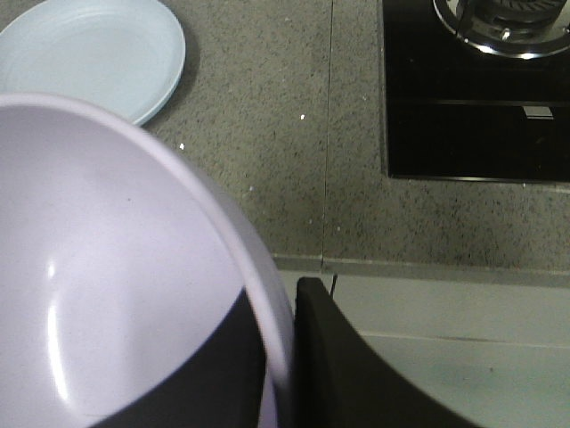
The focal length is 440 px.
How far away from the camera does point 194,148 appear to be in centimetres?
45.4

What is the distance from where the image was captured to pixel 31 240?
0.501 ft

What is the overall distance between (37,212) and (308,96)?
364 mm

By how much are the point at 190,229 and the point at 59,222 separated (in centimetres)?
5.0

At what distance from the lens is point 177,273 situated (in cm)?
14.3

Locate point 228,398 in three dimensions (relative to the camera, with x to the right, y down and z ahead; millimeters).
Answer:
(-8, 29, 65)

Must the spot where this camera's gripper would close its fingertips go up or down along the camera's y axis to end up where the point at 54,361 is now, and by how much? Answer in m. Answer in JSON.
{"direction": "down", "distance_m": 0.027}

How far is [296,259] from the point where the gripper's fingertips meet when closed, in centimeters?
27.2

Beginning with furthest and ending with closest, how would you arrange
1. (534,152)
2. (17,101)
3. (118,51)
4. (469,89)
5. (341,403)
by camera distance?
1. (118,51)
2. (469,89)
3. (534,152)
4. (17,101)
5. (341,403)

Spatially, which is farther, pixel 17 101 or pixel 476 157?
pixel 476 157

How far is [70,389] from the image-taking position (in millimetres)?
153

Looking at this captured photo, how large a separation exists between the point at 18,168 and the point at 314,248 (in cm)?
28.0

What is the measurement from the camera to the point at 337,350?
0.267 feet

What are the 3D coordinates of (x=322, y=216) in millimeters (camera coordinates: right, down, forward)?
(34, 17, 407)

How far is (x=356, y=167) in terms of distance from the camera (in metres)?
0.43

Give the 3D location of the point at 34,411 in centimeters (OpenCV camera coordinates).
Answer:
(-8.3, 7.1, 14.7)

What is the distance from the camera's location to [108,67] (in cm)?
49.1

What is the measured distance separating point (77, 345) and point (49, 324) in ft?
0.04

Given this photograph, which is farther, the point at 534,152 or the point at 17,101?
the point at 534,152

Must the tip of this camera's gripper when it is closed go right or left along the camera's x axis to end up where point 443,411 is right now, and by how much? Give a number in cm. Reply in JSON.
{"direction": "right", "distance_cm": 2.2}

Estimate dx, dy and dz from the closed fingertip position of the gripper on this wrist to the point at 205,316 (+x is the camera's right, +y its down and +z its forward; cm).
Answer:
(-2.5, 0.7, 1.8)

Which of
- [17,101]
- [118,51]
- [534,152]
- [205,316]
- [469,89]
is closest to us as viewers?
[17,101]

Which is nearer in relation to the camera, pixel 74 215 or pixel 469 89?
pixel 74 215

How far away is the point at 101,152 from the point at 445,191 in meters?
0.35

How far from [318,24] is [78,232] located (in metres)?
0.45

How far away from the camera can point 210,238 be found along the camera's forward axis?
0.441 feet

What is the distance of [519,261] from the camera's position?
38.0 centimetres
